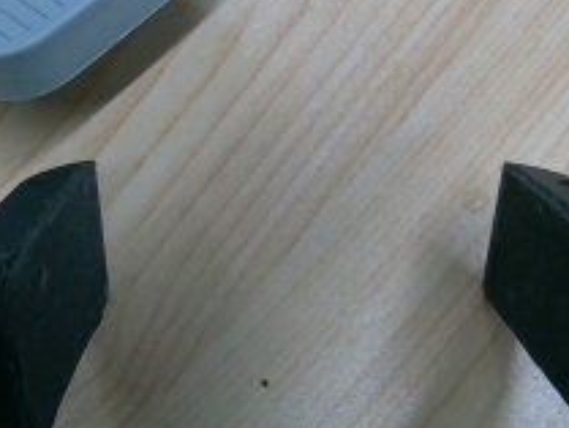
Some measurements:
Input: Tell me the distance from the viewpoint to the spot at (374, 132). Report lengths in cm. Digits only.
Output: 12
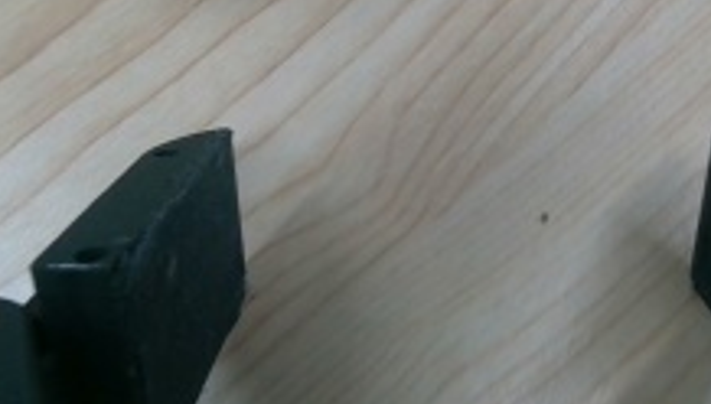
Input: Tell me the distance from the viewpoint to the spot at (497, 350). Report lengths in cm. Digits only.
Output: 10
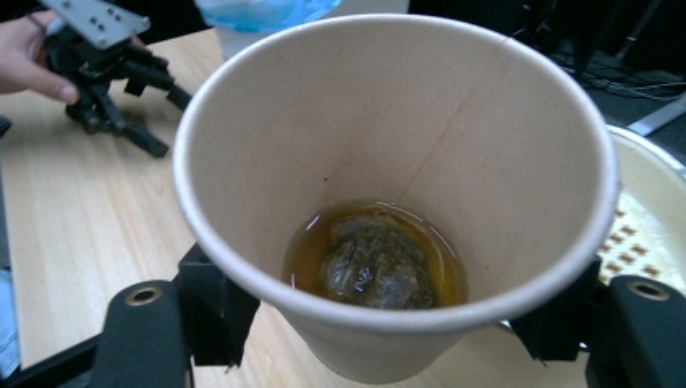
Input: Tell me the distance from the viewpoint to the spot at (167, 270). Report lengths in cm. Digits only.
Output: 29
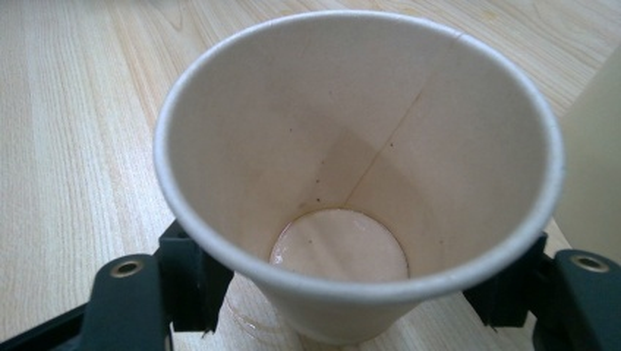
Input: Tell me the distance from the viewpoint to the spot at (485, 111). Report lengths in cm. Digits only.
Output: 7
